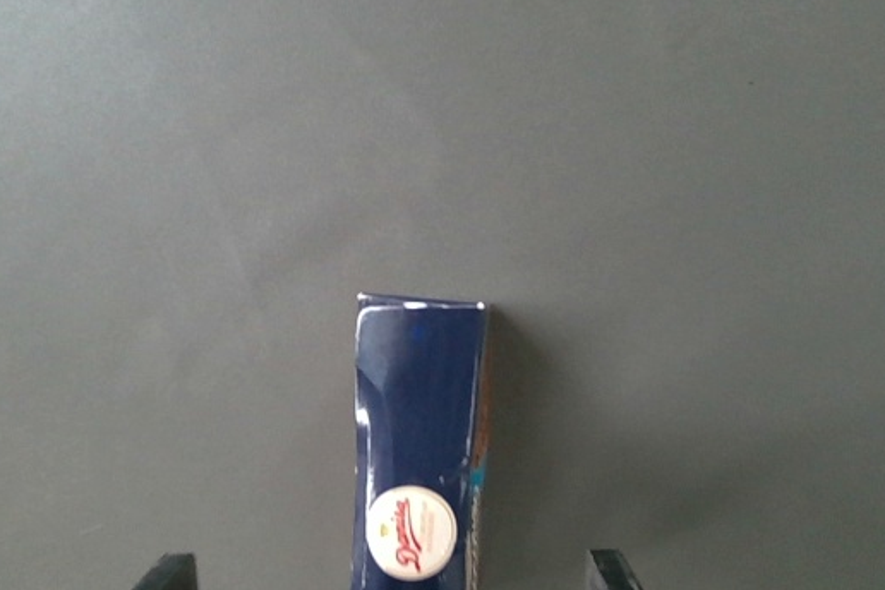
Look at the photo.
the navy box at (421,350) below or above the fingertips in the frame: above
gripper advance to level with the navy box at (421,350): 5 cm
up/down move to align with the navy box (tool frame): 4 cm up
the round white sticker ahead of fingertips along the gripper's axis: 4 cm
